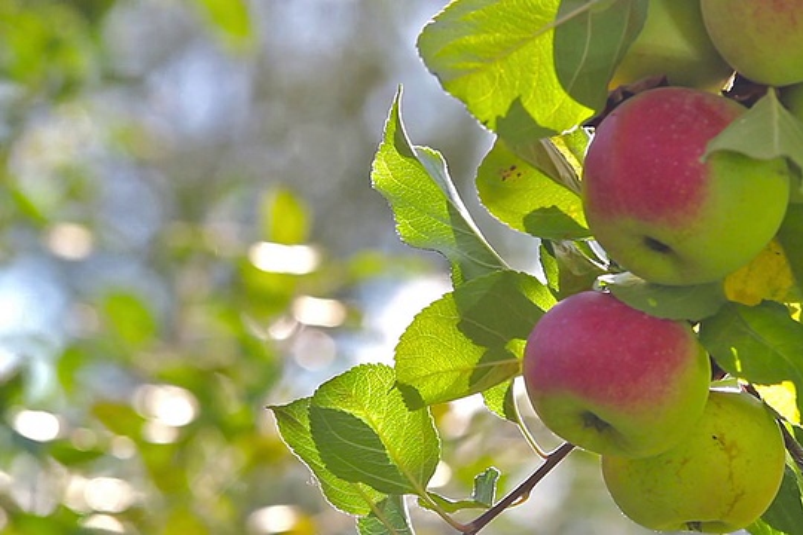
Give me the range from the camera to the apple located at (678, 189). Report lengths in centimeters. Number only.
65.0
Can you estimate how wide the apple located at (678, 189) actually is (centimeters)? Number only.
6.8
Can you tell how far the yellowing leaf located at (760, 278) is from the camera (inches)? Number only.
26.5
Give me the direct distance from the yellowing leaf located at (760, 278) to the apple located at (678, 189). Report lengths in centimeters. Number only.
5.0
